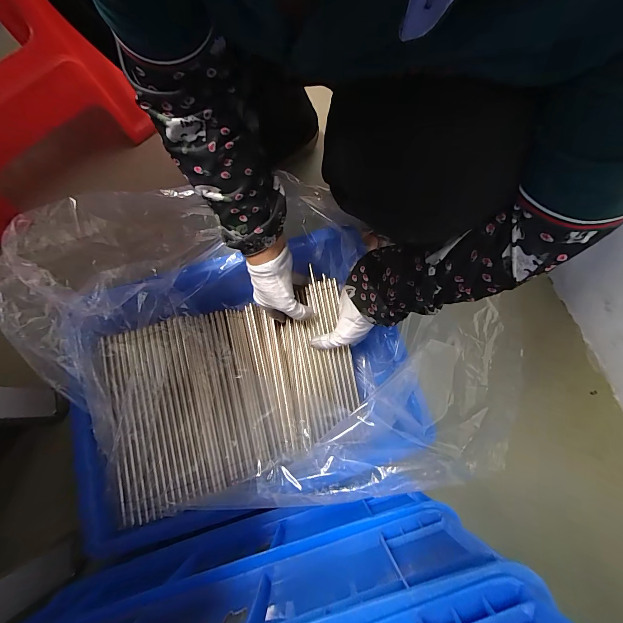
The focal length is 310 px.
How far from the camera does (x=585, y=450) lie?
499mm

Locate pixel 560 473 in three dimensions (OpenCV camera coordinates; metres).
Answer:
(0.414, 0.269, 0.519)

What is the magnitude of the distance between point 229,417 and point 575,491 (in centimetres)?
55.5

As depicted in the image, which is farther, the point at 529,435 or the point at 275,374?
the point at 529,435

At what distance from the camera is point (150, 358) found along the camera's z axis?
16.14 inches

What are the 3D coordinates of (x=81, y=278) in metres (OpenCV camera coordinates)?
(-0.301, -0.043, 0.407)

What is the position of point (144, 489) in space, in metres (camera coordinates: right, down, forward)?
(-0.196, 0.209, 0.366)

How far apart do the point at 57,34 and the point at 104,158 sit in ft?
0.66

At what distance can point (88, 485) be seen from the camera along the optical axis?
0.35 metres

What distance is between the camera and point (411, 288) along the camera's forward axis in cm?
31.3

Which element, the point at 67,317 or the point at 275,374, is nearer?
the point at 67,317

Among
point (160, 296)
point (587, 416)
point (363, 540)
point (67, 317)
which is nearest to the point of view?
point (363, 540)

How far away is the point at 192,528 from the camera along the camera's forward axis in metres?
0.34

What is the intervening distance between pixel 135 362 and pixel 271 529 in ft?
0.85

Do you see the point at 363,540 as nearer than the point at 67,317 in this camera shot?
Yes

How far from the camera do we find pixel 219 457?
387 mm

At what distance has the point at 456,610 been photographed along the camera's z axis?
147 mm

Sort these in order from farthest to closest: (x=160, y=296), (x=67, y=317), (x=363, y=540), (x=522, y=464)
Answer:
(x=522, y=464) → (x=160, y=296) → (x=67, y=317) → (x=363, y=540)

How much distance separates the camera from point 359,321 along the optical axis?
38.2 cm

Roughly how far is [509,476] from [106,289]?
725 mm

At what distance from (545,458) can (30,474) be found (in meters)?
0.81

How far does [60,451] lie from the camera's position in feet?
1.56

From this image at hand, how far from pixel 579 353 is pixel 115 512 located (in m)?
0.70
